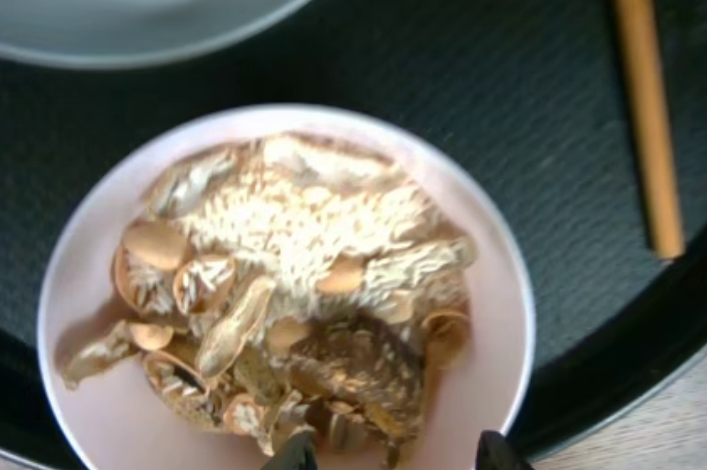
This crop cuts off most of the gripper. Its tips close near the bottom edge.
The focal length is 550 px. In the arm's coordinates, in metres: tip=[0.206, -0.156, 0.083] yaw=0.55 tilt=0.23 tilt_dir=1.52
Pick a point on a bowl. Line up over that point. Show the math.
Bowl: pixel (173, 469)
Where the gripper would land: (370, 337)
Offset right in the picture ≈ -0.056 m
Offset up in the picture ≈ -0.037 m
Picture right, in the arm's axes = (cos(yaw), sin(yaw)) = (cos(0.55), sin(0.55)) = (0.853, 0.523)
Picture up, in the arm's axes = (-sin(yaw), cos(yaw)) = (-0.523, 0.853)
Move = offset right * picture right + offset up * picture up = -0.056 * (0.853, 0.523) + (-0.037) * (-0.523, 0.853) = (-0.028, -0.061) m
Goal = tip + move = (0.206, -0.156) + (-0.028, -0.061) = (0.178, -0.217) m
Length of the move = sqrt((-0.028)^2 + (-0.061)^2) = 0.067 m
Lined up to begin with (within 0.02 m)? 0.067 >= 0.02, so no
